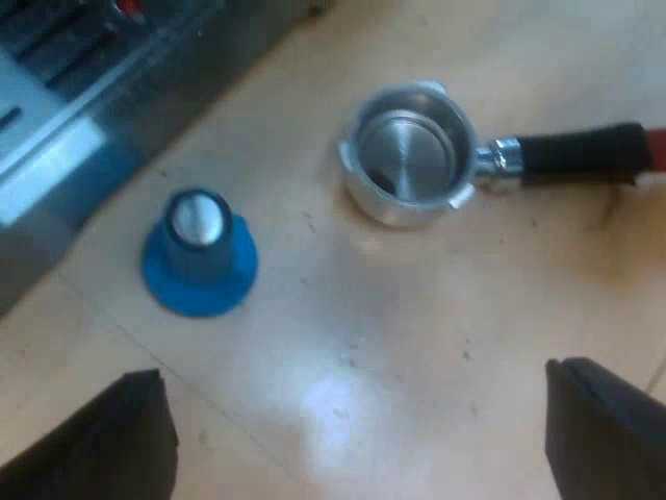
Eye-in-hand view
the blue tamper at (200, 253) camera depth - 22.6 cm.
further back: the metal holder at (408, 153) or the espresso machine at (94, 94) - The metal holder.
point (453, 188) depth estimate - 28.9 cm.
